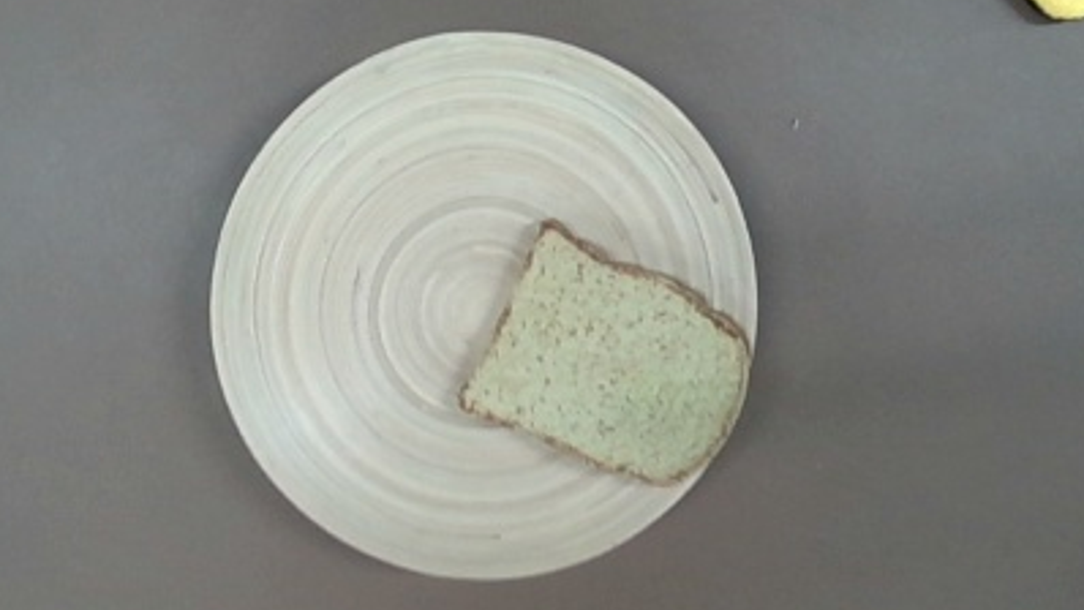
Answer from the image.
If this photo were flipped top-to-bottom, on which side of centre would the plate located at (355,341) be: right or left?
left

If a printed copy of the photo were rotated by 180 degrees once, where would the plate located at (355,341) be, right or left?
right

